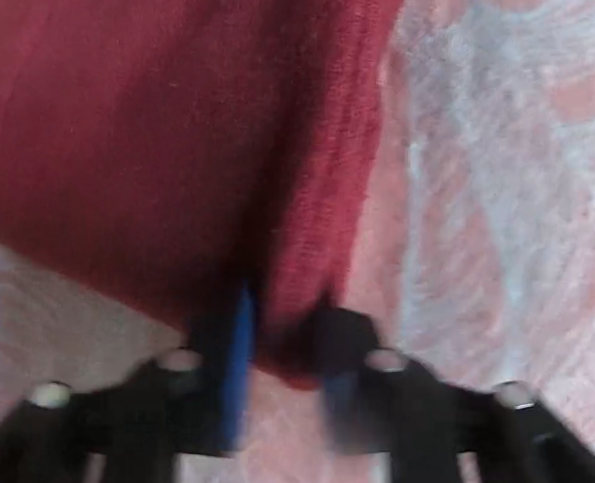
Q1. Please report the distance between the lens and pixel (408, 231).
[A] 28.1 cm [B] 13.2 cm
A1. B

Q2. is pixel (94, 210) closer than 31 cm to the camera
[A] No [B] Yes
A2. B

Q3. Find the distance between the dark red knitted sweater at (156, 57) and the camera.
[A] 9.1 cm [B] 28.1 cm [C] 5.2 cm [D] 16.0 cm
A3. D

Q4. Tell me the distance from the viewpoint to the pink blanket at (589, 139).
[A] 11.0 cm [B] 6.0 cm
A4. A

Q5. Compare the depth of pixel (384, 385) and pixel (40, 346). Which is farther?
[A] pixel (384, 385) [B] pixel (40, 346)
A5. B

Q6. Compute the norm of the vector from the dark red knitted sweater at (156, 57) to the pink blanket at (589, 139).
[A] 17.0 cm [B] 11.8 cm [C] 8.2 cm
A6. A

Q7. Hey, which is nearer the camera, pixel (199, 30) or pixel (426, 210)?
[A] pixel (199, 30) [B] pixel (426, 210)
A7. B

